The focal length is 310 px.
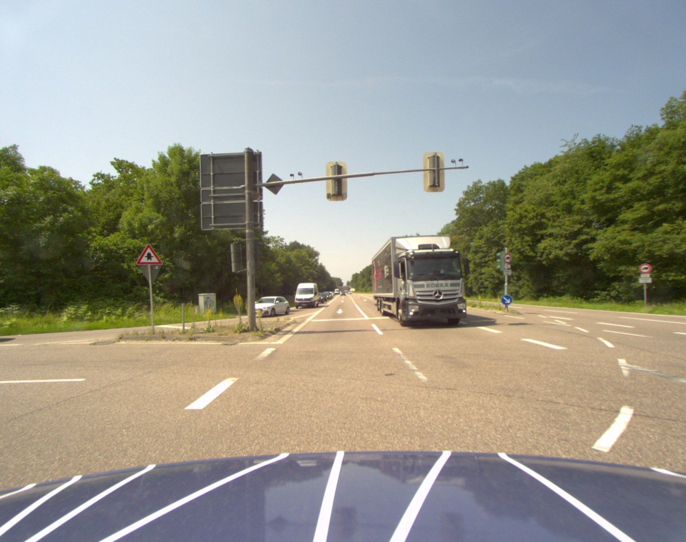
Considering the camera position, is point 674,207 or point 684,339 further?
point 674,207

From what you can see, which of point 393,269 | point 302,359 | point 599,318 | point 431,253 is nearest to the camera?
point 302,359

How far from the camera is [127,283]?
21389 mm

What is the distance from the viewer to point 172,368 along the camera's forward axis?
7.01 metres

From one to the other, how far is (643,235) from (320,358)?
2883 centimetres

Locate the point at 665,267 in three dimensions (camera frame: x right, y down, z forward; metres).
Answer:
(28.11, -0.25, 27.71)

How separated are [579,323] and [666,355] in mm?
7312

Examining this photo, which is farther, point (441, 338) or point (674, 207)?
point (674, 207)

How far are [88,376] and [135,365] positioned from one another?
108 centimetres

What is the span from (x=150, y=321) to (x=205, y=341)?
10.5 meters

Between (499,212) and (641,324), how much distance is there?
5577 cm

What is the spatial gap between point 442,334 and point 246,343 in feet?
21.8

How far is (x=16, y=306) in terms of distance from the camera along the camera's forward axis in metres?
17.7

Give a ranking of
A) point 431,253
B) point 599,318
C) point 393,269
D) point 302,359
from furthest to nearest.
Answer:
point 599,318 → point 393,269 → point 431,253 → point 302,359

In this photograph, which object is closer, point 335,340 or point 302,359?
point 302,359

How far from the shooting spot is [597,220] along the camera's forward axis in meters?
30.6

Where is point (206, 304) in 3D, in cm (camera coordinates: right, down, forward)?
(-1035, 256, 2365)

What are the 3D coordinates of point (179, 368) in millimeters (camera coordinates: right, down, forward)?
(-3661, 2214, 6895)

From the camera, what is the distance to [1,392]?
17.7ft

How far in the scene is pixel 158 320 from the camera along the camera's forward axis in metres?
18.4

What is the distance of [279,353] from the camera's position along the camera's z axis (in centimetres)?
849

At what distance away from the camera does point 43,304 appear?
18.1 meters

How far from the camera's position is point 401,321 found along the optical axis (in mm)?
13155
